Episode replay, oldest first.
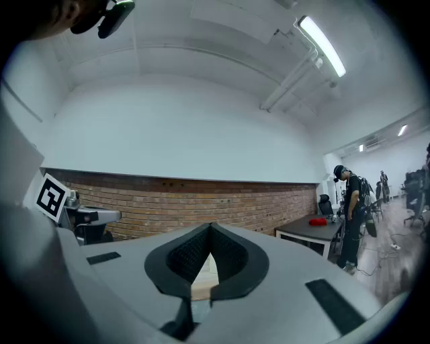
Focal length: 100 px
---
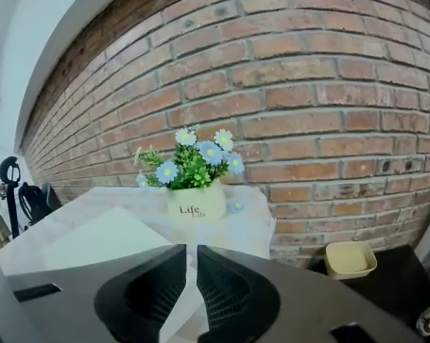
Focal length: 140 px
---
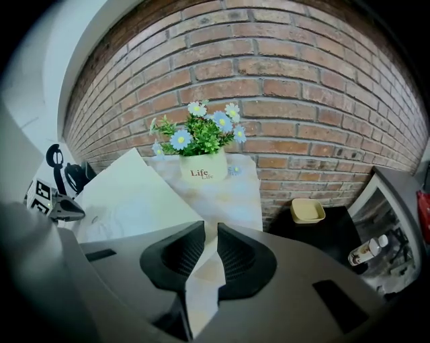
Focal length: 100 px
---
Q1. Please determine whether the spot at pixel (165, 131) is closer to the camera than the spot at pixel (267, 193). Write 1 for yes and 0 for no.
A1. 1

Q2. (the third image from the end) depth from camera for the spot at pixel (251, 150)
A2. 1.27m

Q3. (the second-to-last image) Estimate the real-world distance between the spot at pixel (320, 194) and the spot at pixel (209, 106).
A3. 0.37m

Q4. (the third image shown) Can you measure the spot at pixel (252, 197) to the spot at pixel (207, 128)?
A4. 0.17m

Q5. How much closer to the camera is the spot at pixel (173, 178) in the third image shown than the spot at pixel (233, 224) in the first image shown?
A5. 0.82m

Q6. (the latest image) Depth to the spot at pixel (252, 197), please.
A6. 0.21m

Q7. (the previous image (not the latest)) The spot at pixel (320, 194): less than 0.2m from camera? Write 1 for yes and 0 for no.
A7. 0

